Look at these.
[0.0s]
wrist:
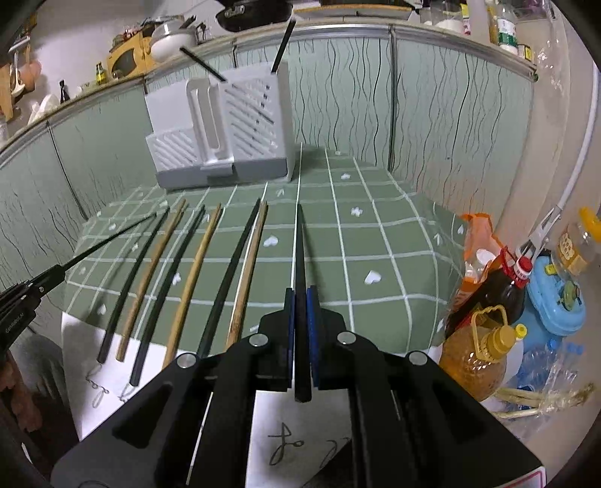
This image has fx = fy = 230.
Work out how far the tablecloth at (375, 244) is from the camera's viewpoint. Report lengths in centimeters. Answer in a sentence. The depth of the tablecloth at (375, 244) is 22.9 cm.
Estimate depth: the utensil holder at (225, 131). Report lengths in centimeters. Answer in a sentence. The depth of the utensil holder at (225, 131) is 29.3 cm.
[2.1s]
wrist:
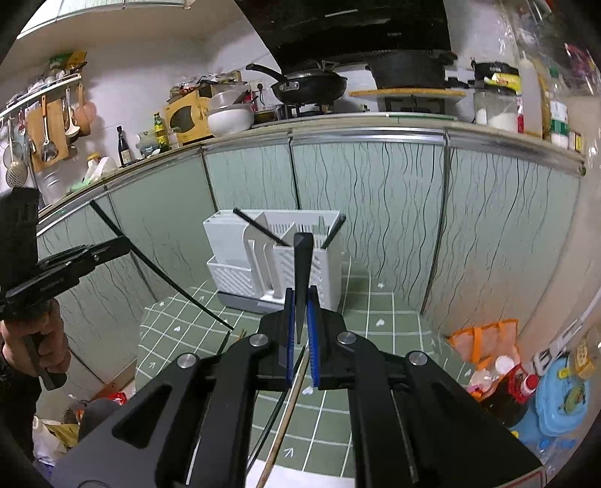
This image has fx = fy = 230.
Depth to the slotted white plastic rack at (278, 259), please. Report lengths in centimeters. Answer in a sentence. From the viewpoint of this photo, the slotted white plastic rack at (278, 259) is 34.6 cm away.
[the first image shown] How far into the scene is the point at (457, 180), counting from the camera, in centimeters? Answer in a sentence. In camera coordinates, the point at (457, 180) has a depth of 54.2 cm.
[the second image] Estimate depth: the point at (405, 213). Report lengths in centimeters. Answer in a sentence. The distance between the camera and the point at (405, 213) comes out to 57.6 cm.
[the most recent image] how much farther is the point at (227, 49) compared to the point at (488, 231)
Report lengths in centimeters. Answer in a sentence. The front-to-back separation from the point at (488, 231) back to the point at (227, 49) is 69.8 cm.
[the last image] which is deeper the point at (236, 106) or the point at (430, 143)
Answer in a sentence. Out of the point at (236, 106) and the point at (430, 143), the one further from the camera is the point at (236, 106).
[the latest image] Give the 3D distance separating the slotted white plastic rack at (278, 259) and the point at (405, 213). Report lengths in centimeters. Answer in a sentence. The real-world distance between the slotted white plastic rack at (278, 259) and the point at (405, 213) is approximately 40.7 cm.
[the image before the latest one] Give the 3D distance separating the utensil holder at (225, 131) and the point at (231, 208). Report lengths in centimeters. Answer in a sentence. Between the utensil holder at (225, 131) and the point at (231, 208), the distance is 11.4 cm.
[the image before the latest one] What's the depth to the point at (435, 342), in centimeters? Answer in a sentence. From the lens, the point at (435, 342) is about 17.4 cm away.
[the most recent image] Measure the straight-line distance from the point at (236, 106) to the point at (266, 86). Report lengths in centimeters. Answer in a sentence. The Euclidean distance from the point at (236, 106) to the point at (266, 86) measures 62.7 cm.
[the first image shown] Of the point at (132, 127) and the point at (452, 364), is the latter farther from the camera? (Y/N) N
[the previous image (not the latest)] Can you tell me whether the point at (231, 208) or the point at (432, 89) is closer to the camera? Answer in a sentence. Comparing how far the point at (231, 208) and the point at (432, 89) are from the camera, the nearer is the point at (231, 208).
